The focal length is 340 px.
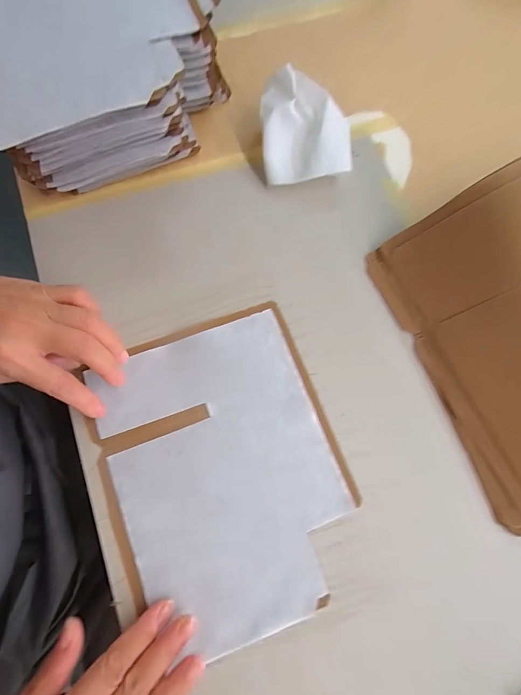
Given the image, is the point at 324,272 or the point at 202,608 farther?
the point at 324,272

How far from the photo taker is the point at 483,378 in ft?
1.003

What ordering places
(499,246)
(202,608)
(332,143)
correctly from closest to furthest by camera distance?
(202,608) → (499,246) → (332,143)

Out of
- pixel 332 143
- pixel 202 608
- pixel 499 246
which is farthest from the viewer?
pixel 332 143

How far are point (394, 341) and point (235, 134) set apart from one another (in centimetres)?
27.8

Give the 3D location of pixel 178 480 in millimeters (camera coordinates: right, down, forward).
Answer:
(-70, 109, 283)

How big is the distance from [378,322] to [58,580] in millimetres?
373

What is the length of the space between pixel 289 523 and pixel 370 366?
152mm

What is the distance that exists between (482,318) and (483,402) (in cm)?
7.1

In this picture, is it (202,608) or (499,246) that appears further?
(499,246)

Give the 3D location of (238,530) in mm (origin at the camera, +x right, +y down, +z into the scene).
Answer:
(-20, 147, 281)

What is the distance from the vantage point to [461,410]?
1.027 ft

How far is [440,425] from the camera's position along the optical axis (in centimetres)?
31.4

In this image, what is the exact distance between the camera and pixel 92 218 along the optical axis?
0.321 metres

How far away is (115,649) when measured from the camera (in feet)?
0.762

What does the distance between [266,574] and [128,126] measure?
1.251 ft

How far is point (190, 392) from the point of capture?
29.7 cm

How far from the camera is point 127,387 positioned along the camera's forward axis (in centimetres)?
29.0

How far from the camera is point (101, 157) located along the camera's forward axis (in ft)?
0.971

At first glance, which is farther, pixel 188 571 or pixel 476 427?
pixel 476 427

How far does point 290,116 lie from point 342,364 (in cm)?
24.1

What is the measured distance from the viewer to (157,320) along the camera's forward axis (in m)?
0.304

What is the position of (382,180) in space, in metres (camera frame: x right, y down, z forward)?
(0.124, -0.174, 0.362)
